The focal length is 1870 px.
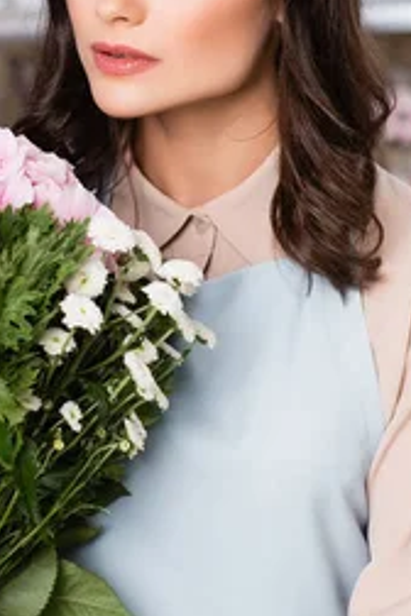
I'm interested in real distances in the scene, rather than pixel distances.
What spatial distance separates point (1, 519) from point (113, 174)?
377 mm

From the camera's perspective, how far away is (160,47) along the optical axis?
1154 millimetres

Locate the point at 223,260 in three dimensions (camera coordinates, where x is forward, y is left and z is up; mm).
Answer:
(1271, -12, 32)

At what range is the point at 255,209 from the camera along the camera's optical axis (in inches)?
49.6

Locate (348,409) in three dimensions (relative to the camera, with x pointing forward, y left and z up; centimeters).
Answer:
(120, -9, -6)

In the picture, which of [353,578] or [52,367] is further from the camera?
[353,578]

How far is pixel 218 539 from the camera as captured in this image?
1.20 m

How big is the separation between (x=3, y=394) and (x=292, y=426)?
1.00 feet

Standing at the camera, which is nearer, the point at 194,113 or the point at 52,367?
the point at 52,367

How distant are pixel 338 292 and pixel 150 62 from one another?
0.64ft

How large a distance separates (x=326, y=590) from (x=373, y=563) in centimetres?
5

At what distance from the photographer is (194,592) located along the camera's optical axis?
121 cm

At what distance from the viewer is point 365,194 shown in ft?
4.01

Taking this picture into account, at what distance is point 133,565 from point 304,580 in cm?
11

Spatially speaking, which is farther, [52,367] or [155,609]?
[155,609]

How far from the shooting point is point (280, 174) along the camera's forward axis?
125 cm

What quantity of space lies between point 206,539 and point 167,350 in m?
0.18

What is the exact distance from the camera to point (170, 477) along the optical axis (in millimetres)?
1208

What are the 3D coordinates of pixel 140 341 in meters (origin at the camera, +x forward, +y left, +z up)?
(1.05, 0.04, -0.02)

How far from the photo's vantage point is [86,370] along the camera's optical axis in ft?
3.40

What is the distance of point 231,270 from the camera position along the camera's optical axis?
1266mm
